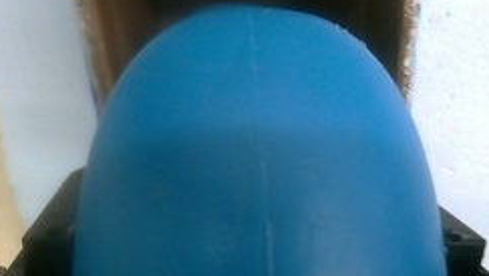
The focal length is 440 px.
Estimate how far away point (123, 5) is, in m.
0.178
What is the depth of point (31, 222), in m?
0.351
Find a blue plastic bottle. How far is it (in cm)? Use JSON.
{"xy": [260, 256], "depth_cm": 6.1}
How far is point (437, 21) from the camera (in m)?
0.275
